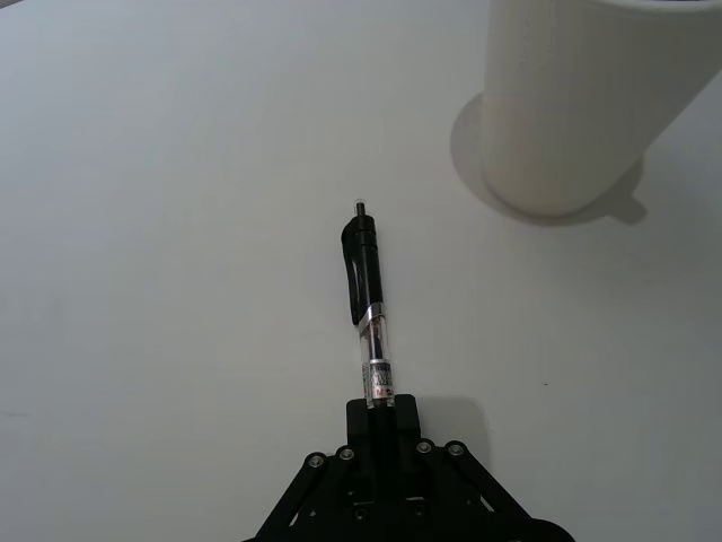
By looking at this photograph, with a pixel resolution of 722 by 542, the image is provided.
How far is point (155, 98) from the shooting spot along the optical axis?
252mm

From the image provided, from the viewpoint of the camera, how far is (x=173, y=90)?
253 millimetres

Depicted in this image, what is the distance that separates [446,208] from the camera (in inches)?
8.25

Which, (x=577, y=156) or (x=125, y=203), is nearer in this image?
(x=577, y=156)

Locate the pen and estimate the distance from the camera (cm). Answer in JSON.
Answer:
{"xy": [368, 305], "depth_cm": 18.5}

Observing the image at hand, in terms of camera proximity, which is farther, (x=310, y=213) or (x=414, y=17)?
(x=414, y=17)

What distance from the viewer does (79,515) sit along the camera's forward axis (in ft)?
0.558

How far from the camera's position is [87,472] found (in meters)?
0.176

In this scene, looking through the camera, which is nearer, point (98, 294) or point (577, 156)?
point (577, 156)

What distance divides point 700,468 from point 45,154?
33.8 cm

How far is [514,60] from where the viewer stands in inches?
5.51

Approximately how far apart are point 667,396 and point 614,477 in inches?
1.50

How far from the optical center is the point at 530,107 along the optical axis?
0.493 ft

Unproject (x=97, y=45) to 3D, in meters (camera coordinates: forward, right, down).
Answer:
(0.268, -0.161, -0.133)

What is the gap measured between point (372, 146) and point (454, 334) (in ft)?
0.346

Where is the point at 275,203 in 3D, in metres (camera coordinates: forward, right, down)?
(0.219, -0.043, -0.030)

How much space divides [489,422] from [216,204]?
0.160 meters

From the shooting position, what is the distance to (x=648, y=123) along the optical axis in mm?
143
